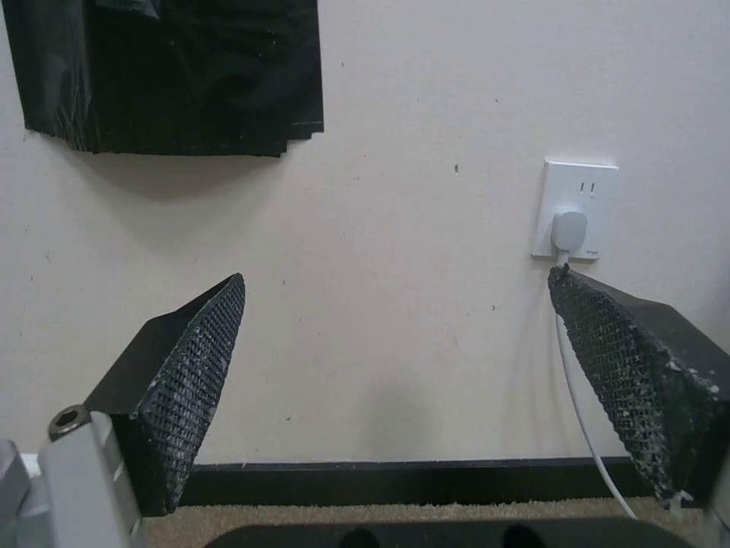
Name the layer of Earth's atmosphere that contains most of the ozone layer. The stratosphere
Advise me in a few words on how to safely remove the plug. Grip the plug body, not the cable.
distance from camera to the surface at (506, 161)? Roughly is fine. It's about 42 centimetres away.
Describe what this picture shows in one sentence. Two dark, textured gripper fingers are open in front of a pale wall with a black baseboard, a sheet of shiny black material at the upper left, and a white power outlet with a plug and cable on the right.
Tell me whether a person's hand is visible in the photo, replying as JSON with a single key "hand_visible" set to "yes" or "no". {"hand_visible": "no"}
